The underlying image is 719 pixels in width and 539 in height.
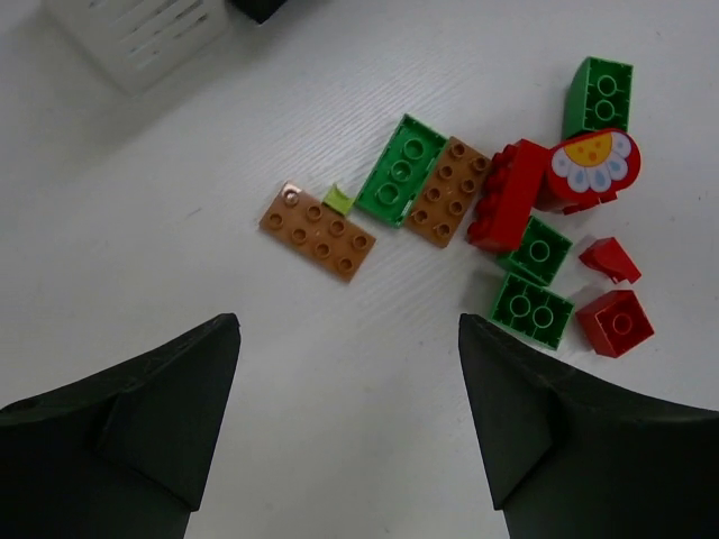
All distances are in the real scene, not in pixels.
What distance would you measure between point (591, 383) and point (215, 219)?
225 mm

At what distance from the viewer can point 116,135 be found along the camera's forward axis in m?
0.254

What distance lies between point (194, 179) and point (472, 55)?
193mm

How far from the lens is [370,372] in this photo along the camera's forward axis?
0.884 ft

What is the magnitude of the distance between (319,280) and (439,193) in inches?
3.53

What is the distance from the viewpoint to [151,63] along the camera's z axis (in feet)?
0.788

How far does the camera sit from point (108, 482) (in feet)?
0.254

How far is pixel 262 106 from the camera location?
0.265 meters

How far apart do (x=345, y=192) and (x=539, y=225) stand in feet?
0.392

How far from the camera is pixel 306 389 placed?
0.264m

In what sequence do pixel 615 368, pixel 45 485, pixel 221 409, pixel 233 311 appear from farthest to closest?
pixel 615 368 > pixel 233 311 > pixel 221 409 > pixel 45 485

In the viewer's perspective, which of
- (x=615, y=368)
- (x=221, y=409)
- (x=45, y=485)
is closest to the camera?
(x=45, y=485)

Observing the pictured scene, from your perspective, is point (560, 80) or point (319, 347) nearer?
point (319, 347)

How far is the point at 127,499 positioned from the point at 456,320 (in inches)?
8.70

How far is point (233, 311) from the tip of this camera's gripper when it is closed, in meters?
0.131

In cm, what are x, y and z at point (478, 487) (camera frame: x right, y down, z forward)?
(7.3, 13.4, 27.7)

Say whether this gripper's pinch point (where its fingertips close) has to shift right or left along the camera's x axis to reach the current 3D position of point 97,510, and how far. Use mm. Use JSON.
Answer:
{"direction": "left", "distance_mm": 40}

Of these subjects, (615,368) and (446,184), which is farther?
(615,368)

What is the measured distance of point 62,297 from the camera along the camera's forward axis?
0.247 metres

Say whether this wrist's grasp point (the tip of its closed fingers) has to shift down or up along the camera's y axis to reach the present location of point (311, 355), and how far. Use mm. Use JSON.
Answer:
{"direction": "down", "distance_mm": 32}

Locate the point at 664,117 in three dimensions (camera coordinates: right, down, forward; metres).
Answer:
(0.209, -0.110, 0.302)

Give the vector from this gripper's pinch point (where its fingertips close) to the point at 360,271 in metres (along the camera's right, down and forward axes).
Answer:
(0.004, -0.019, 0.121)

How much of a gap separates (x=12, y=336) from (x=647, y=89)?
16.89 inches

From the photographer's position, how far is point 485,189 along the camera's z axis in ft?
0.892

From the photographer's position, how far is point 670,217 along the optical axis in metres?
0.300

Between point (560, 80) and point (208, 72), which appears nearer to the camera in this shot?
point (208, 72)

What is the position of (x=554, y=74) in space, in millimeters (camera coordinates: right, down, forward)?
(128, -135, 292)
